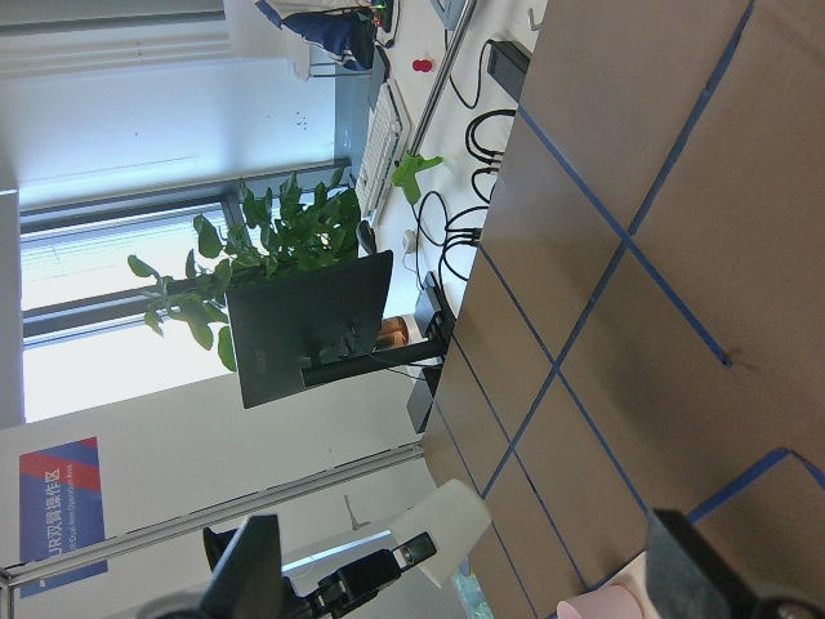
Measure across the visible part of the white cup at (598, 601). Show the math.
True span ~ 9.1 cm
Endpoints: (562, 601), (637, 601)
Span in pixels = 637 - 562 = 75 px
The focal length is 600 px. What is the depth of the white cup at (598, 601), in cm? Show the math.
Depth = focal length * true span / span in pixels = 600 * 9.1 / 75 = 72.8 cm
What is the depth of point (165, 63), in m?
3.388
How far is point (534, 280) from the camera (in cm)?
80.4
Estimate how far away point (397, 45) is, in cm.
122.6
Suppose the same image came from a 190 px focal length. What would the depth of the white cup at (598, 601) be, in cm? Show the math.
Depth = focal length * true span / span in pixels = 190 * 9.1 / 75 = 23.1 cm
